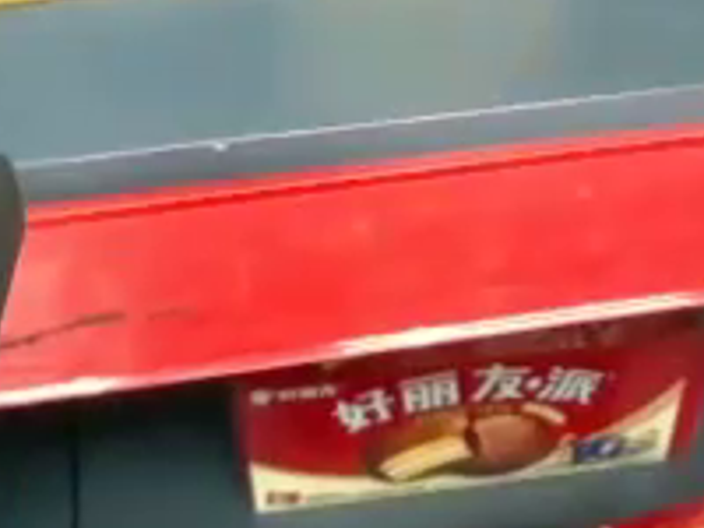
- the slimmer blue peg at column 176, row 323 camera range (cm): not in view
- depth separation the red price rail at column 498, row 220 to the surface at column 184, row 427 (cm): 38.3
